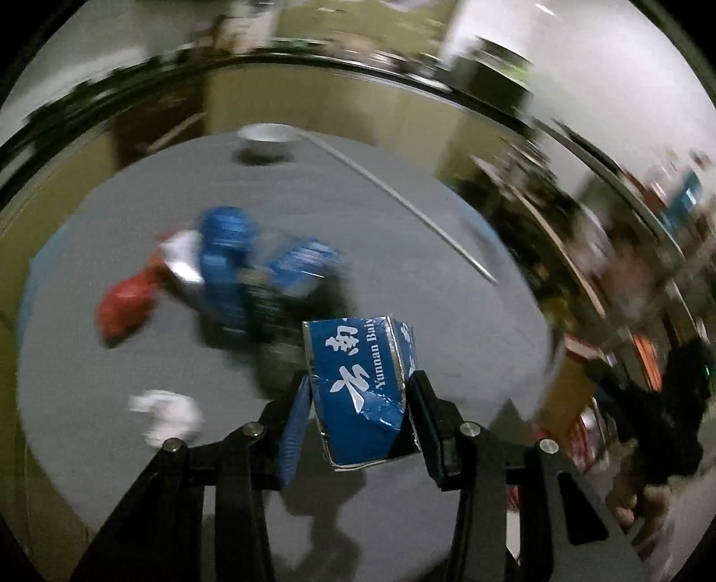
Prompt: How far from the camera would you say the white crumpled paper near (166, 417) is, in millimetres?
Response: 174 mm, roughly.

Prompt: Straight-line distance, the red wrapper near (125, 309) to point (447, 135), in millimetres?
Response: The distance is about 1587 mm.

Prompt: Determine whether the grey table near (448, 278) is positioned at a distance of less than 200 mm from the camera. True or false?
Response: False

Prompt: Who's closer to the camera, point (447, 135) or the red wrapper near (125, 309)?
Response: The red wrapper near (125, 309) is closer to the camera.

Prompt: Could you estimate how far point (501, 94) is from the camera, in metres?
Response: About 1.105 m.

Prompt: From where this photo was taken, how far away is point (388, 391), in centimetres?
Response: Roughly 10.7 cm.

